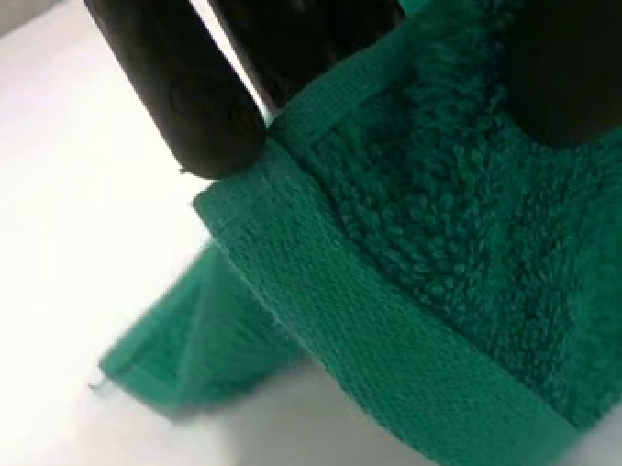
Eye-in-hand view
Question: Does the gap between the lens and pixel (136, 221) exceed 10 cm?
A) No
B) Yes
Answer: B

Question: What's the z-distance of pixel (263, 355) from the camera?
A) 10.6 cm
B) 5.5 cm
C) 2.8 cm
D) 20.5 cm
Answer: D

Question: Between pixel (244, 384) and pixel (131, 244), which is at greater depth?
A) pixel (131, 244)
B) pixel (244, 384)
Answer: A

Question: Check whether the distance from the camera to pixel (279, 366) exceeds 9 cm.
A) Yes
B) No
Answer: A

Question: Report the point-to-point distance between pixel (279, 366) and pixel (263, 355).
Answer: 0.9 cm

Question: Quick check: how far is pixel (136, 404) from pixel (52, 294)?
A) 2.6 cm
B) 4.9 cm
C) 9.1 cm
D) 1.4 cm
Answer: C

Question: What's the depth to pixel (52, 294)?
A) 30.4 cm
B) 55.0 cm
Answer: A

Question: What's the straight distance from pixel (131, 244) over to pixel (136, 221)?
Answer: 1.6 cm

